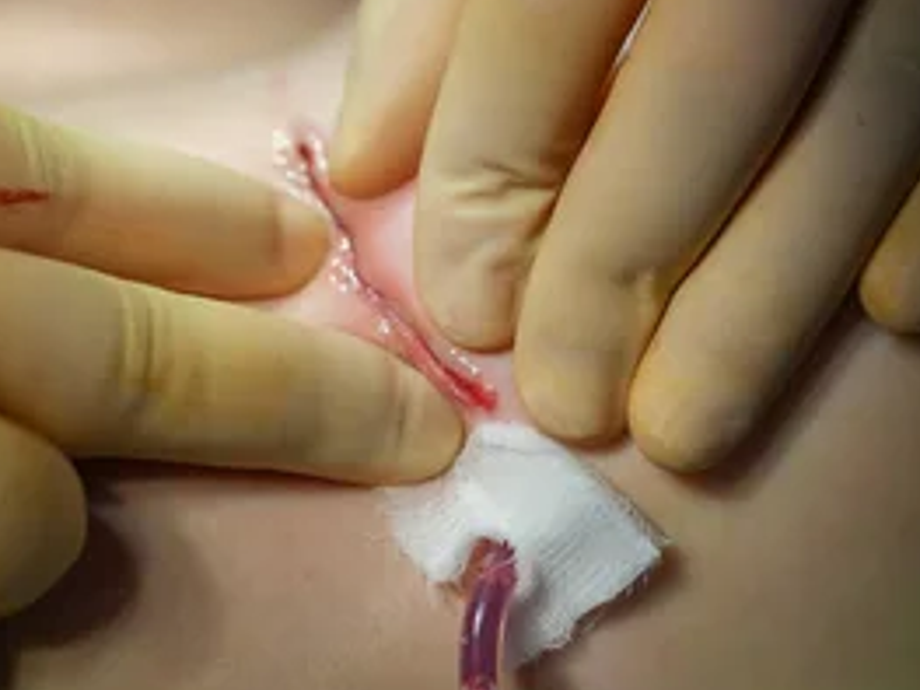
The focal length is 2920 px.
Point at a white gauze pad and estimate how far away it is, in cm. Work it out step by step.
Location: (533, 523)
Endpoints: (383, 492), (638, 583)
Apparent span = sqrt((638 - 383)**2 + (583 - 492)**2) = 271 px
Physical span ~ 3.8 cm
Depth = focal length * physical span / apparent span = 2920 * 3.8 / 271 = 40.9 cm
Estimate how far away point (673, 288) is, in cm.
42.6
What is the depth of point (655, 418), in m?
0.418
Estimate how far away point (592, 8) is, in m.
0.420
